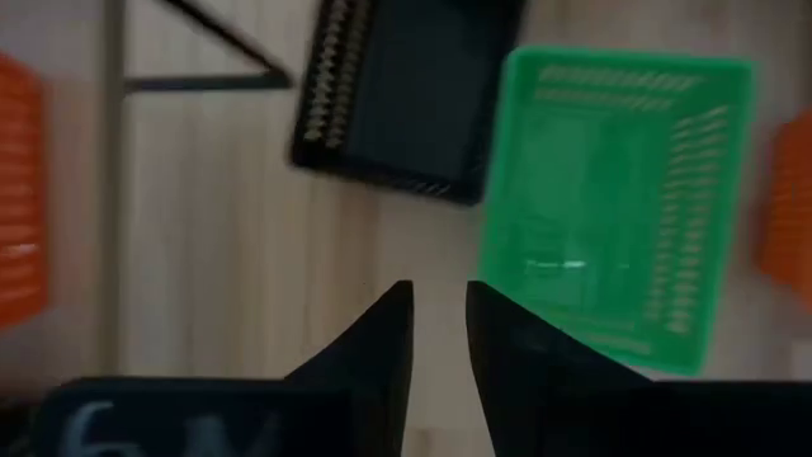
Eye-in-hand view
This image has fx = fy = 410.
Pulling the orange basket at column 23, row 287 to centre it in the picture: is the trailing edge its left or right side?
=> left
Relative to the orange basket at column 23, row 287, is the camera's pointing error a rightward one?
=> yes
